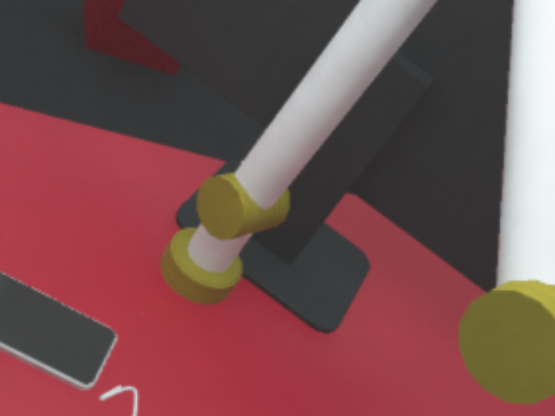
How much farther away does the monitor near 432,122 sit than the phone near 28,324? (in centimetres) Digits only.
11.1
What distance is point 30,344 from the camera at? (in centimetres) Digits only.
70.2
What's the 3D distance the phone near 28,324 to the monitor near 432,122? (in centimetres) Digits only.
42.6
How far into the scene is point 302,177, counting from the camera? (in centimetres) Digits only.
87.9
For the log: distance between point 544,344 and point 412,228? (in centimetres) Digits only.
48.3
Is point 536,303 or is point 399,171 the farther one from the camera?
point 399,171
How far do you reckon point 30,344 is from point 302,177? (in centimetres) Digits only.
32.9
